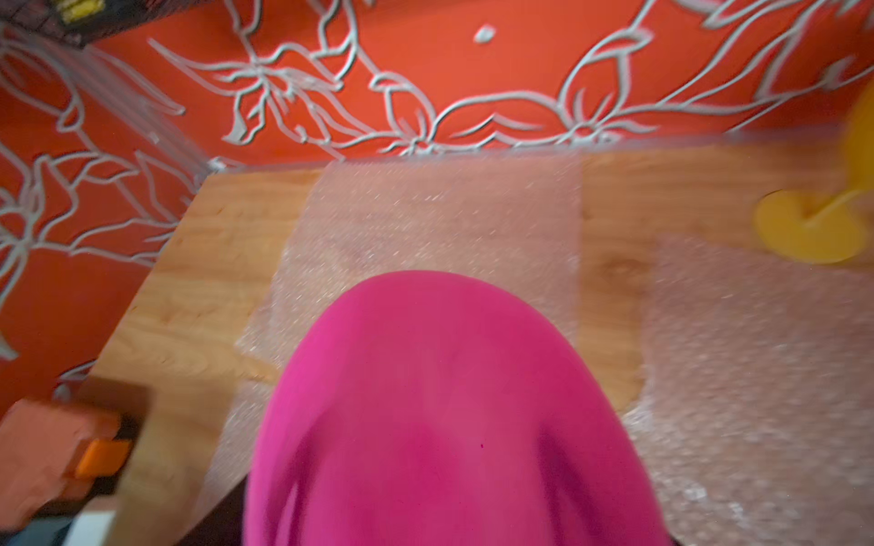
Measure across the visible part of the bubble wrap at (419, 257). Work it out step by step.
Physical span ≈ 41.2 cm
Endpoints: (279, 266), (577, 248)
Span in the image = √((577 - 279)² + (266 - 248)²) = 299 px
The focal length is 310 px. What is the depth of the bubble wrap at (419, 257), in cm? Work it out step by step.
Distance from the camera = focal length × physical span / span in the image = 310 × 41.2 / 299 = 42.7 cm
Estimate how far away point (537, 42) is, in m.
0.34
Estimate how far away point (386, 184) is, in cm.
48.2
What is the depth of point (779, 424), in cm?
23.0
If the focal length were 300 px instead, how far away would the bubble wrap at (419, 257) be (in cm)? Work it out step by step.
Distance from the camera = focal length × physical span / span in the image = 300 × 41.2 / 299 = 41.3 cm
